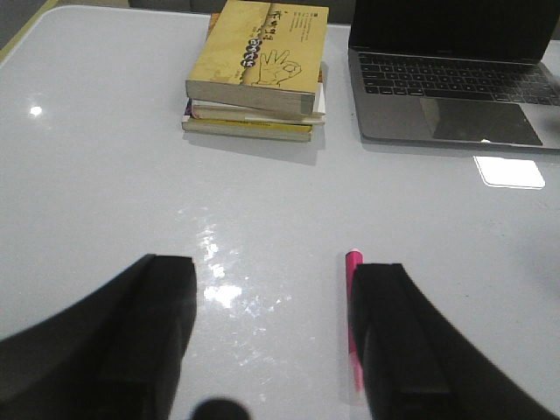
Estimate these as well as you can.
The range offset of the spot at pixel (396, 192) beyond the spot at pixel (394, 302) is 369 mm.
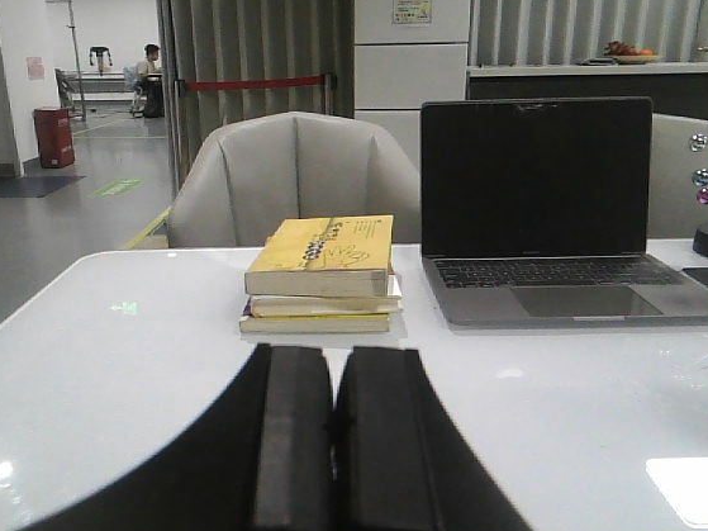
The range offset of the spot at pixel (86, 371) beyond the spot at pixel (286, 487) is 480 mm.
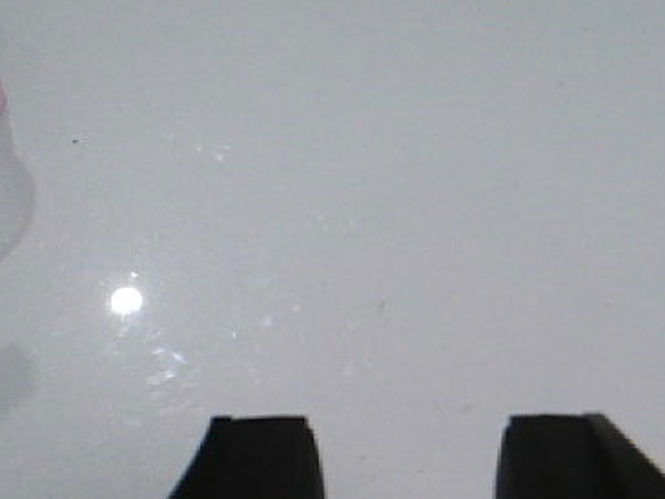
The range offset of the spot at pixel (334, 61) beyond the spot at pixel (662, 423) is 127 mm.
